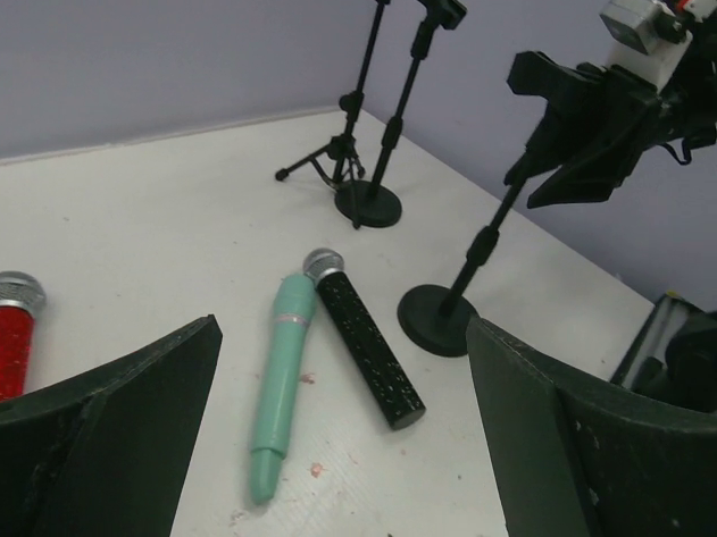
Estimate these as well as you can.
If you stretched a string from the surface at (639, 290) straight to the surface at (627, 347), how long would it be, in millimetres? 211 mm.
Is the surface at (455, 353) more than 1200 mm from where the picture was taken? No.
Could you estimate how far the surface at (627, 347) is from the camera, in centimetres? 63 cm.
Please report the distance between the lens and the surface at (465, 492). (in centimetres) 41 cm.
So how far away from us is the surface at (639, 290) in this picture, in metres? 0.78 m.
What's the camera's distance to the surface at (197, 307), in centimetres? 48 cm.
